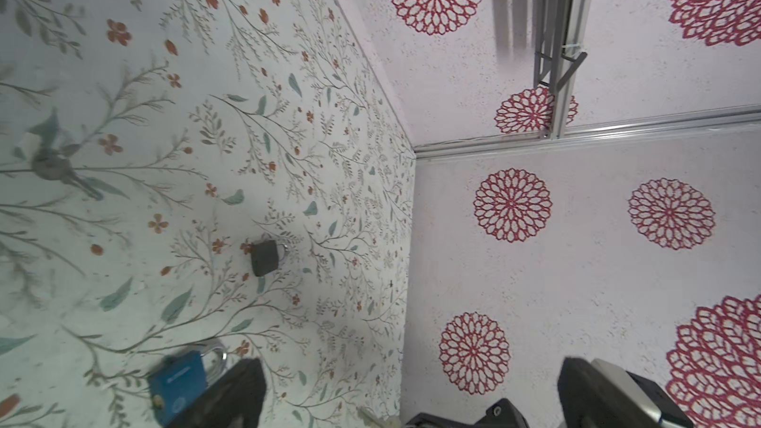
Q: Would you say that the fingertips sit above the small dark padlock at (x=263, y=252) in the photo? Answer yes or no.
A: no
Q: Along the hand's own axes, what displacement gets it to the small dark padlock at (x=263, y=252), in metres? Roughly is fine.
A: left by 0.16, down by 0.12, forward by 0.23
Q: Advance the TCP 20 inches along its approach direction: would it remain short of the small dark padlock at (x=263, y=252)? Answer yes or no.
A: no
